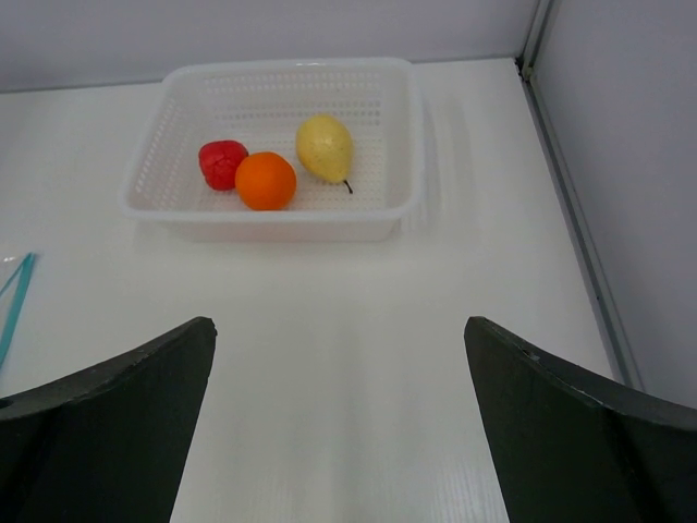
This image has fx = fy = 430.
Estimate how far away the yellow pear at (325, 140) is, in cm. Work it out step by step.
Real size ≈ 8.4 cm
Edges: (325, 114), (325, 180)
Size in pixels = 180 − 114 = 66 px
Distance from the camera = focal length × real size ÷ size in pixels = 430 × 8.4 ÷ 66 = 54.7 cm
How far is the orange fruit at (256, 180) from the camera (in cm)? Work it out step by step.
Real size ≈ 7.4 cm
Edges: (235, 180), (295, 180)
Size in pixels = 295 − 235 = 60 px
Distance from the camera = focal length × real size ÷ size in pixels = 430 × 7.4 ÷ 60 = 53.0 cm
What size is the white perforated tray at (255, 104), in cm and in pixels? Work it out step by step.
Real size ≈ 34.4 cm
Edges: (137, 149), (423, 149)
Size in pixels = 423 − 137 = 286 px
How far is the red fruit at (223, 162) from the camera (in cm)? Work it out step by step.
Real size ≈ 6.4 cm
Edges: (223, 141), (223, 190)
Size in pixels = 190 − 141 = 49 px
Distance from the camera = focal length × real size ÷ size in pixels = 430 × 6.4 ÷ 49 = 56.2 cm
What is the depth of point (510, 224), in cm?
54.2
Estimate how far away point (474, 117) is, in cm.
64.5
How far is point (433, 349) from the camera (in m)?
0.469
